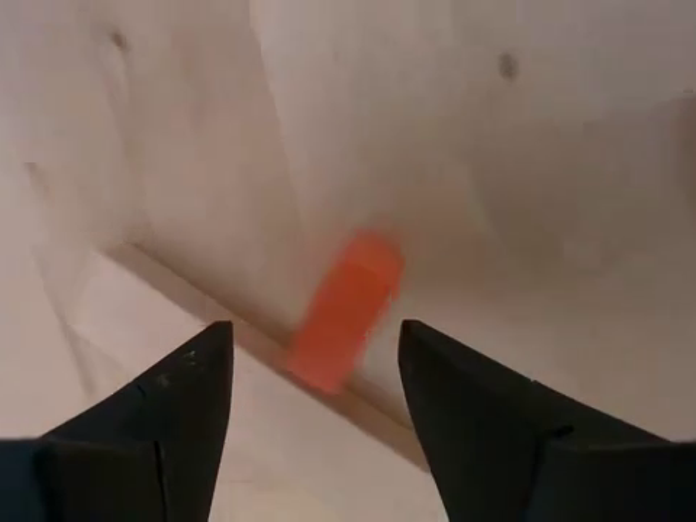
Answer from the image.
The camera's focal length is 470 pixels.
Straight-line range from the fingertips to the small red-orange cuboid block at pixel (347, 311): 2 centimeters.
